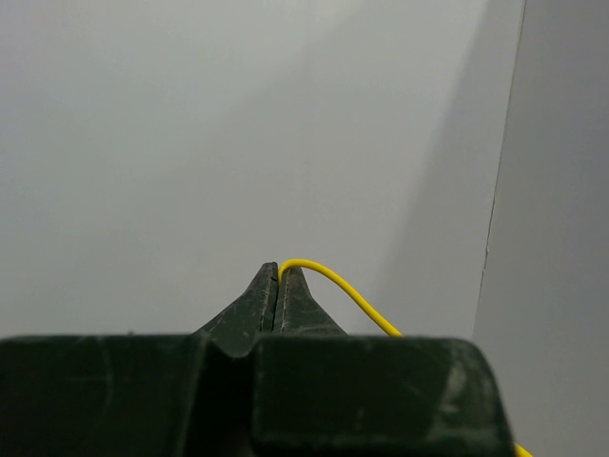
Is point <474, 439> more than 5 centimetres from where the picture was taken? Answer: Nope.
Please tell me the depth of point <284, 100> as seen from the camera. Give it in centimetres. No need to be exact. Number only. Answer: 30
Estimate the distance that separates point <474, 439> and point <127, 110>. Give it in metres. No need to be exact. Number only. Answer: 0.27
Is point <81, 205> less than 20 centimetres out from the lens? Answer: Nope.
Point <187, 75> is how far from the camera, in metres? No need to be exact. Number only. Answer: 0.26
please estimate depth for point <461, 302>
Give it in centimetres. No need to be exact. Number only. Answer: 50
